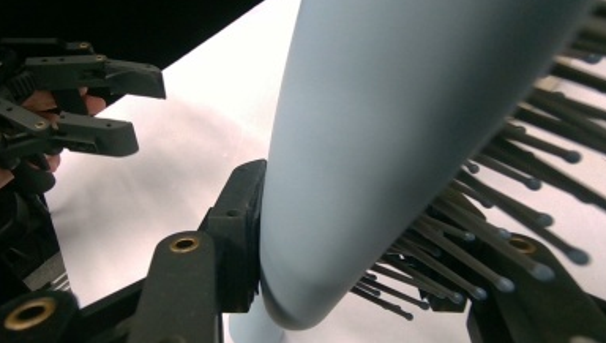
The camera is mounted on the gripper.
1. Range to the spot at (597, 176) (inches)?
The camera is separated from the spot at (597, 176) by 7.9 inches.
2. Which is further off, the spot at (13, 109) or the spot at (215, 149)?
As for the spot at (13, 109) and the spot at (215, 149), the farther away is the spot at (215, 149).
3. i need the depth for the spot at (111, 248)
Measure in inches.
Measured from the camera, the spot at (111, 248) is 11.4 inches away.
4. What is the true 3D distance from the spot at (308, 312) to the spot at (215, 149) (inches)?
Between the spot at (308, 312) and the spot at (215, 149), the distance is 10.6 inches.
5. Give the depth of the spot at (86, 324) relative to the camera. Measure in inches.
The depth of the spot at (86, 324) is 2.4 inches.
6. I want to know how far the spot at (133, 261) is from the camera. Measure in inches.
The spot at (133, 261) sits 10.7 inches from the camera.
